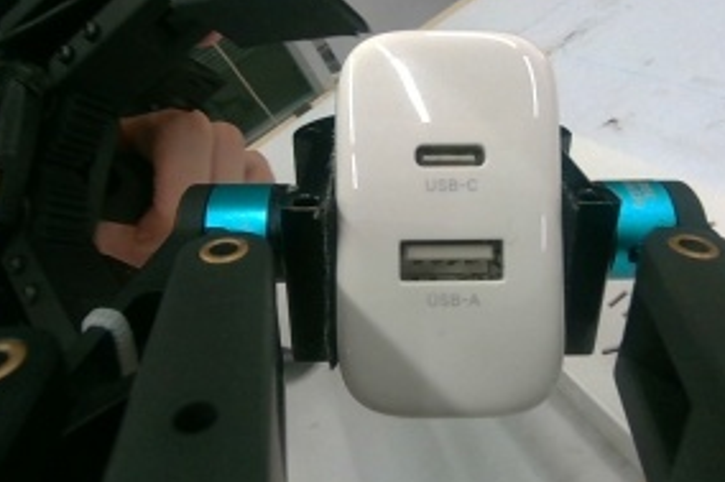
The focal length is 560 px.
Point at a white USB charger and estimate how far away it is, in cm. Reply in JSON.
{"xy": [442, 87], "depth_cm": 8.7}
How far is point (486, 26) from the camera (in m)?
0.51
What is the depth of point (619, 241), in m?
0.09
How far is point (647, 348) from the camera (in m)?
0.07
